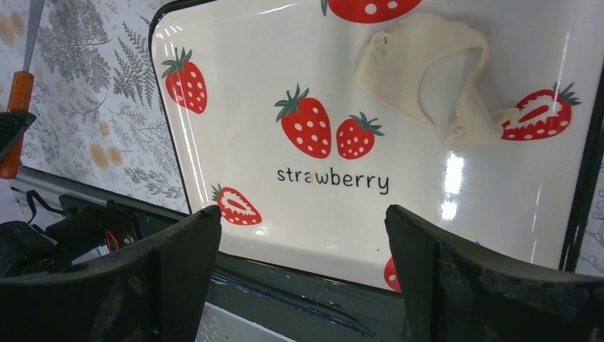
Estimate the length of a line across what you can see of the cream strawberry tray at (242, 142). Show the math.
Real span ≈ 36.6 cm
Edges: (173, 145), (585, 145)
Span in pixels = 585 − 173 = 412 px
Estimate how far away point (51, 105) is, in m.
0.453
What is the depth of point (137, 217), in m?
0.456
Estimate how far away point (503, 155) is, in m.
0.208
